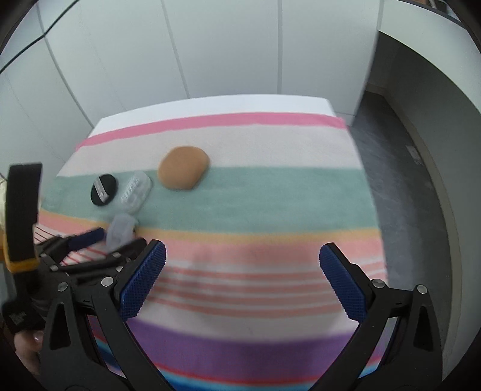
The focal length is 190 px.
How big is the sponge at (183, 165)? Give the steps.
Actual size: about 6.4 cm
Endpoints: (168, 189), (197, 147)
Size in the image = sqrt((197 - 168)^2 + (189 - 147)^2) = 51 px
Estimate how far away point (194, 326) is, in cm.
13.9
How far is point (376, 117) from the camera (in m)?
0.937
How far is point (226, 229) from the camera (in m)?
0.189
